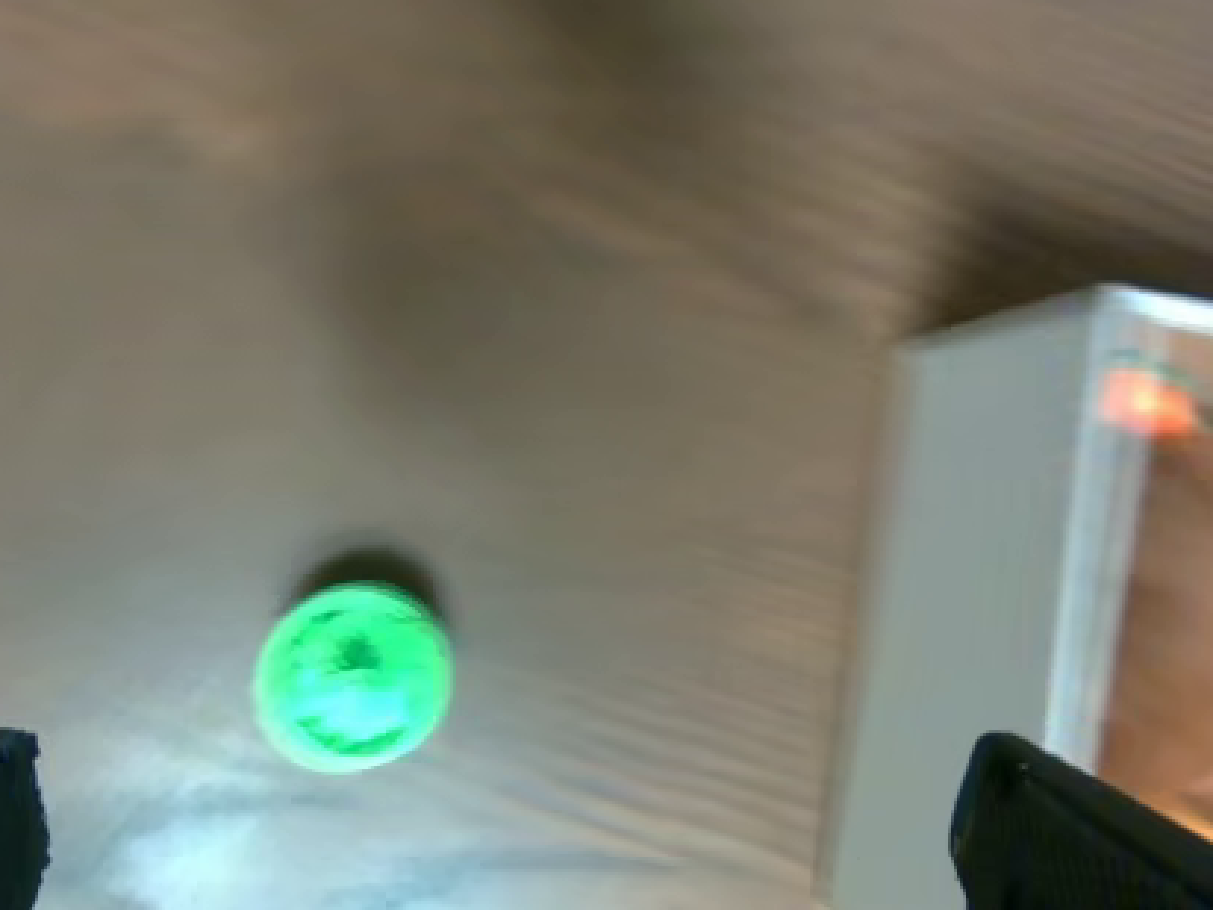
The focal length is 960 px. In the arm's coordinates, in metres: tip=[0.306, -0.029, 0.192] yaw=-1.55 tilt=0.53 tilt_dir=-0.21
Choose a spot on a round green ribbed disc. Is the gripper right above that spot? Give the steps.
Round green ribbed disc: pixel (357, 661)
Going straight down, the gripper lands at: (399, 598)
Offset right in the image: about -0.012 m
Offset up in the image: about -0.018 m
Image right, in the arm's axes = (cos(yaw), sin(yaw)) = (cos(-1.55), sin(-1.55)) = (0.021, -1.000)
Image up, in the arm's axes = (-sin(yaw), cos(yaw)) = (1.000, 0.021)
Move = offset right * image right + offset up * image up = -0.012 * (0.021, -1.000) + (-0.018) * (1.000, 0.021) = (-0.018, 0.012) m
Target = tip + move = (0.306, -0.029) + (-0.018, 0.012) = (0.288, -0.017) m
Length of the move = sqrt((-0.018)^2 + 0.012^2) = 0.022 m
Lined up (within 0.02 m)? 0.022 >= 0.02, so no
